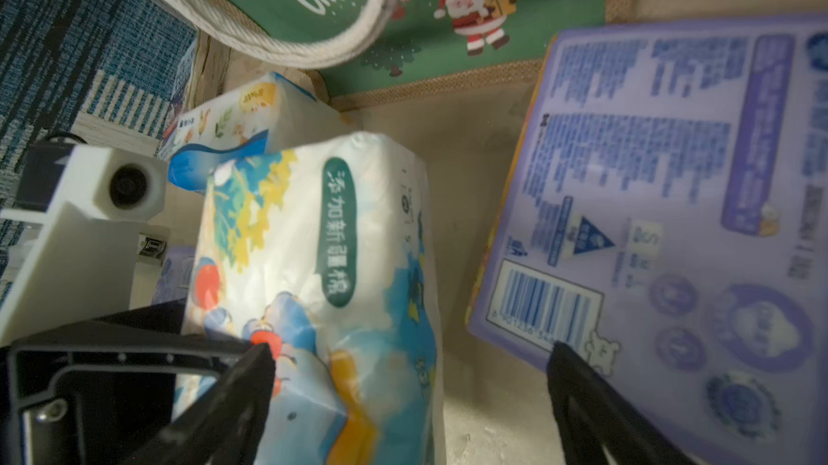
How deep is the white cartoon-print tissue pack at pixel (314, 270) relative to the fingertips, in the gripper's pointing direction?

0.9in

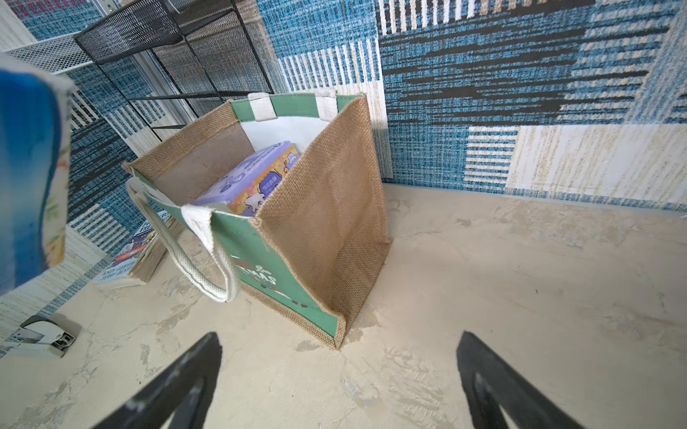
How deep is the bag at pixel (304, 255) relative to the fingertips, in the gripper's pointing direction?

5.0in

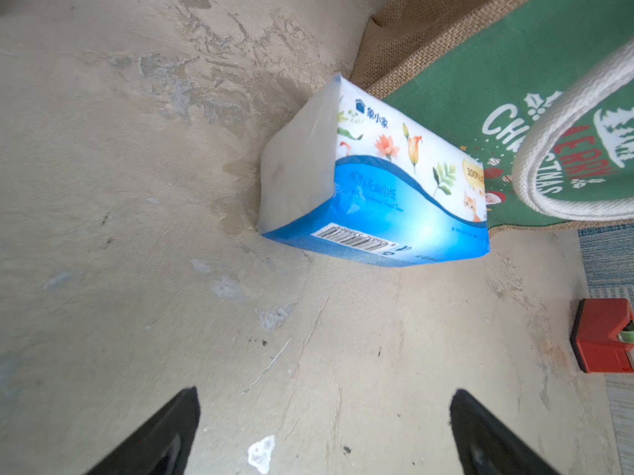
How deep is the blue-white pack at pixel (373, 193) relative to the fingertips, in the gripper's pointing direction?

2.0in

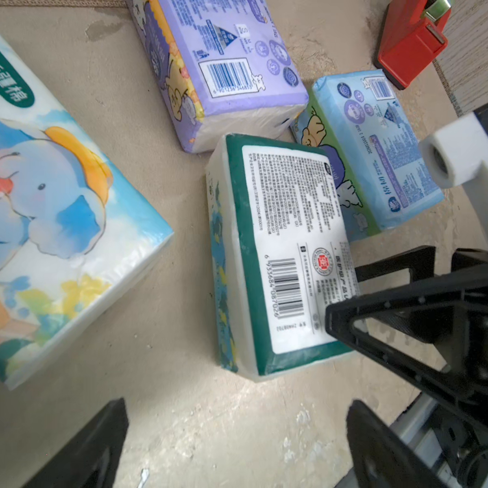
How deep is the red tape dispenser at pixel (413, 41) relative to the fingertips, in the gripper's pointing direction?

12.7in

